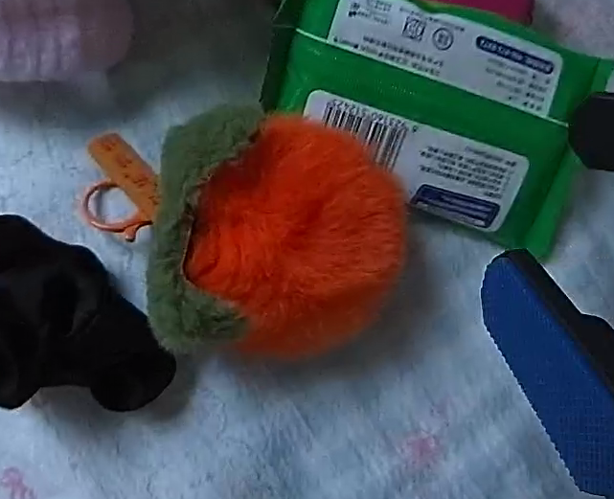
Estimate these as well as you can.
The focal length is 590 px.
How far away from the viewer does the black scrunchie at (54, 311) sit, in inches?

5.8 inches

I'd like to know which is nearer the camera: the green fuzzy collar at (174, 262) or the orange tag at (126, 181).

the green fuzzy collar

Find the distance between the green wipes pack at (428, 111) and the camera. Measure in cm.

18.0 centimetres

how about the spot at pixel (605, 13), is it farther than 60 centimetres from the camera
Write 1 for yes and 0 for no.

0

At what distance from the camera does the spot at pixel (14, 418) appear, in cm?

17.8 centimetres

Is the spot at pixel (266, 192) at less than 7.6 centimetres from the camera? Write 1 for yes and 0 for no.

0

